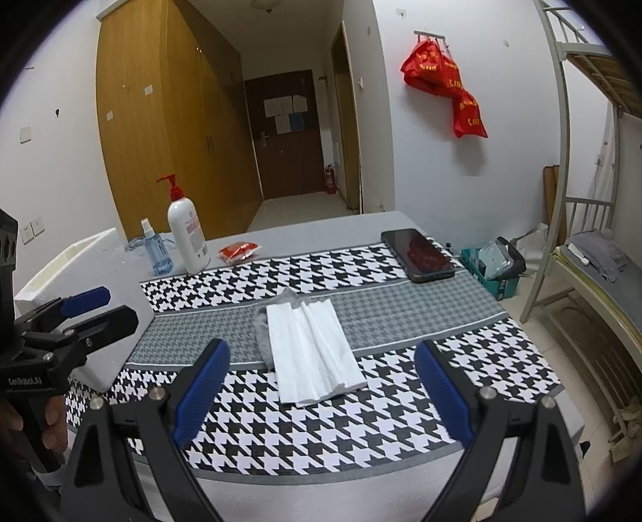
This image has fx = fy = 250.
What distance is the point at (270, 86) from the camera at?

Approximately 2.869 metres.

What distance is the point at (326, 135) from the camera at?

Approximately 3.355 metres.

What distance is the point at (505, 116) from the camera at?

Approximately 1.008 metres.

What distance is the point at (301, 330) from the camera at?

Approximately 0.257 metres.

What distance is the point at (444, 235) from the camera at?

Approximately 1.440 metres.

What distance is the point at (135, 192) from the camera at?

Approximately 1.227 metres.

